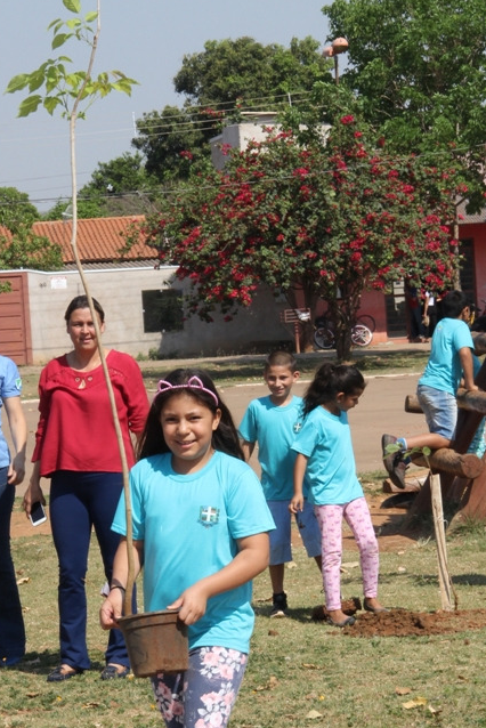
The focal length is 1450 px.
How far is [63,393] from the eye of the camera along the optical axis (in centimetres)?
757

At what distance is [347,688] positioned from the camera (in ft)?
23.1

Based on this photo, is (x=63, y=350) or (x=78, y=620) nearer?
(x=78, y=620)

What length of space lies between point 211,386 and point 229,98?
62.1m

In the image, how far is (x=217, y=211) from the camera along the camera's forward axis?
32078mm

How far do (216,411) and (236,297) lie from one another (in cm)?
2748

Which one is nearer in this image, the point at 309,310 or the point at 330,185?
the point at 330,185

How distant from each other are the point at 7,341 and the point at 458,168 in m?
13.9

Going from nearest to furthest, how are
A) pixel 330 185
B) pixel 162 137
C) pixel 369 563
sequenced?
pixel 369 563 → pixel 330 185 → pixel 162 137

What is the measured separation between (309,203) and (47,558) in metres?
19.6

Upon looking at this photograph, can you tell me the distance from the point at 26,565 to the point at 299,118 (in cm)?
2649

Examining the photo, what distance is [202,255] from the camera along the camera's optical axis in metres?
31.7

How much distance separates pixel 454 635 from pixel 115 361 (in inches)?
97.9

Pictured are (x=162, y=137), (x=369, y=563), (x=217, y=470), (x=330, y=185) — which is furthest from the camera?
(x=162, y=137)

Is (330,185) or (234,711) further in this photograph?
(330,185)

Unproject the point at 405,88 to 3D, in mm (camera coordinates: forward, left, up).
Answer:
(42195, -4675, 7922)

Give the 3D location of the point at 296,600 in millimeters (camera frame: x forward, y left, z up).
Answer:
(9744, -359, -1598)

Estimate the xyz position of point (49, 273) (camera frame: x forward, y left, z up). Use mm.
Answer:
(42548, 5676, 2661)

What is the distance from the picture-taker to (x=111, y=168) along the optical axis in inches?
2780

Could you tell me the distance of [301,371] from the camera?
107ft

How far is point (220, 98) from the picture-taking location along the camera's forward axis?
65.9 meters

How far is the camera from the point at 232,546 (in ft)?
14.5

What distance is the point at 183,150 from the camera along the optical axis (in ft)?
219
